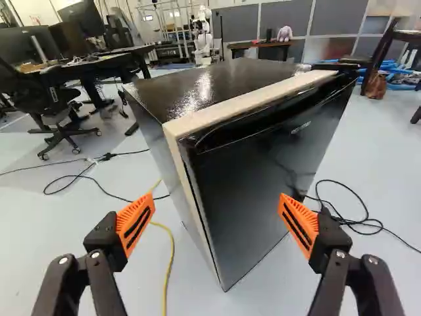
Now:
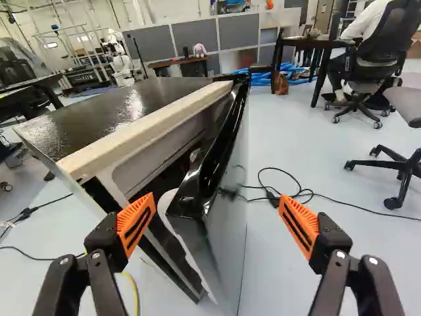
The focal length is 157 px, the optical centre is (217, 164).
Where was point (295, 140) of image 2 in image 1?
[376, 158]
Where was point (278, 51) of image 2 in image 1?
[384, 45]
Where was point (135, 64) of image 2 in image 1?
[215, 43]
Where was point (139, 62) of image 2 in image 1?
[220, 42]
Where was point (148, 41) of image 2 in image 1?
[233, 21]
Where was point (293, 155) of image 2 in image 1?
[368, 174]
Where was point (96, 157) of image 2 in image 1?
[196, 127]
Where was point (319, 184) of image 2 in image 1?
[393, 218]
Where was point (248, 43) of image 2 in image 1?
[345, 30]
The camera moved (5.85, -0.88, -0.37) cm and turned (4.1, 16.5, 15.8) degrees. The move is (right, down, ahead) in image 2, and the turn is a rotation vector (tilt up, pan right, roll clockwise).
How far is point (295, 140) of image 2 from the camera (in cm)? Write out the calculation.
Match in image 1: (376, 158)
Lens distortion: small
Without the rotation = (376, 158) rotated by (-4.1, -16.5, -15.8) degrees = (299, 140)
Disparity in x = 299 − 295 = 4 px, too small to triangulate
Depth ≈ 157.1 cm
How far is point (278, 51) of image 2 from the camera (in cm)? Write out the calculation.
Match in image 1: (384, 45)
Lens distortion: too large to triangulate
Depth ≈ 250.7 cm
